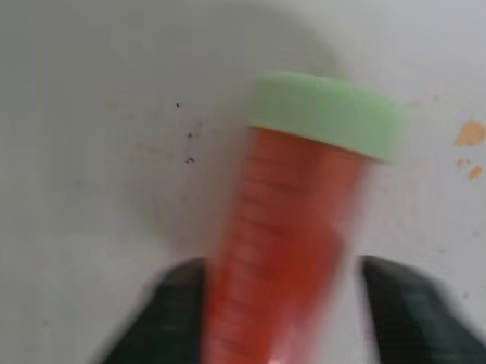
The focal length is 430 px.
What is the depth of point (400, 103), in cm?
10.4
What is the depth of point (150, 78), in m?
0.101
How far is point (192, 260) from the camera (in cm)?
10.5
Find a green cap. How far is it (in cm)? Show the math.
Pixel: (328, 111)
Opposite edges: (319, 140), (335, 80)
Apparent size = √((335 - 319)² + (140 - 80)²) = 62 px
Actual size ≈ 1.3 cm
Distance = focal length · actual size / apparent size = 430 · 1.3 / 62 = 9.0 cm
